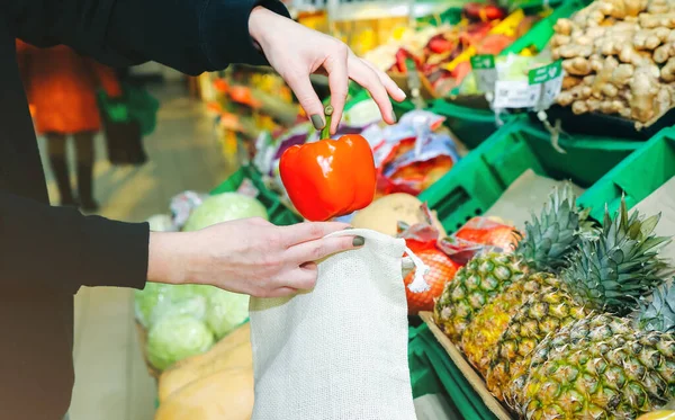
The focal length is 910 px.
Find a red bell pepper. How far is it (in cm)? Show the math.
Pixel: (330, 175)
Edge pixels: (286, 189), (374, 160)
Apparent size = √((374 - 286)² + (189 - 160)²) = 93 px
True size ≈ 9.6 cm
Distance from the camera = focal length · true size / apparent size = 910 · 9.6 / 93 = 93.9 cm
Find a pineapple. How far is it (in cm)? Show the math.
Pixel: (579, 294)
Edge pixels: (485, 377), (658, 217)
Apparent size = √((658 - 485)² + (377 - 217)²) = 236 px
True size ≈ 23.9 cm
Distance from the camera = focal length · true size / apparent size = 910 · 23.9 / 236 = 92.2 cm
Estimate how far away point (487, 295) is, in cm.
102.9
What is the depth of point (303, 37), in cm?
89.6
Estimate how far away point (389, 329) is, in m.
0.851
